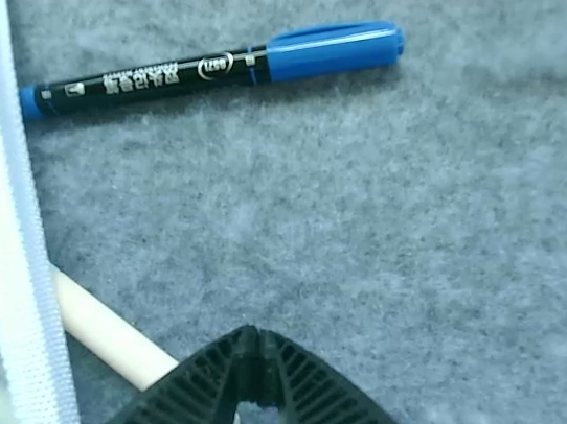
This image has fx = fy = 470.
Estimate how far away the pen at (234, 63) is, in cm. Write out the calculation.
Real span ≈ 11.9 cm
Opposite edges: (20, 96), (402, 38)
Span in pixels = √((402 - 20)² + (96 - 38)²) = 386 px
Depth = focal length × real span / span in pixels = 470 × 11.9 / 386 = 14.5 cm
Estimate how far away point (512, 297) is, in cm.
13.2
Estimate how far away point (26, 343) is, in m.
0.121
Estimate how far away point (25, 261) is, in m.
0.123
